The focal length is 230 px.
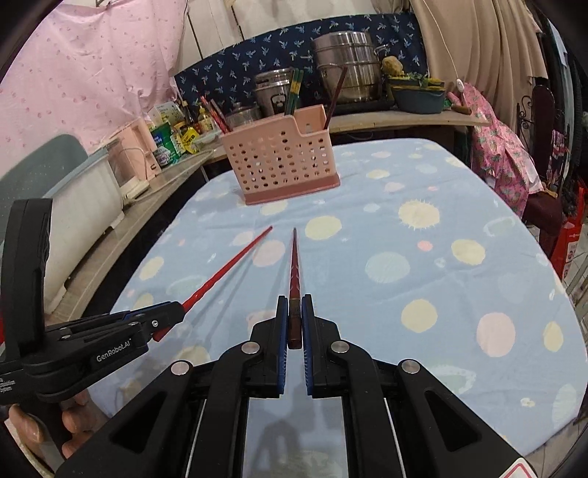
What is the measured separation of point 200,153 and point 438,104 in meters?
0.924

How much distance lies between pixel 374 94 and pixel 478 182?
2.232 ft

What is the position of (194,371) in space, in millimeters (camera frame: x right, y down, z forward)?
(-35, 44, 65)

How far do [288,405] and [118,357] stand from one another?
13.3 cm

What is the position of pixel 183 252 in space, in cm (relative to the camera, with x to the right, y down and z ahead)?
(-19.9, 0.9, 37.0)

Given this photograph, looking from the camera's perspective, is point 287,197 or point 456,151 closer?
point 287,197

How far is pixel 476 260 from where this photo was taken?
0.196 meters

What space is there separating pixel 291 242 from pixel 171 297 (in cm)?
19.2

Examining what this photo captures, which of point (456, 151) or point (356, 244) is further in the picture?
point (456, 151)

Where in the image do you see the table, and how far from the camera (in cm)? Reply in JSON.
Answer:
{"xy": [459, 287], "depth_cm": 18.3}

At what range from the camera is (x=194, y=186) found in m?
0.716

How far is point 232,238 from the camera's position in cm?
35.7

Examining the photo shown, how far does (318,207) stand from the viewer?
1.170ft

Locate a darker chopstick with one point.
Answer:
[294, 265]

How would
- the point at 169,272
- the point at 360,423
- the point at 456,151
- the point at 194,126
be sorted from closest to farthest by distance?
1. the point at 360,423
2. the point at 169,272
3. the point at 456,151
4. the point at 194,126

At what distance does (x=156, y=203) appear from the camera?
459 millimetres

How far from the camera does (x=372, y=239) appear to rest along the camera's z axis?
270mm

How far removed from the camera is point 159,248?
0.406 metres

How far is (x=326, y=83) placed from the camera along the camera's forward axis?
2.489 ft

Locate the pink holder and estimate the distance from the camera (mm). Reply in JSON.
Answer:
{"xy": [283, 161], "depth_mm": 369}
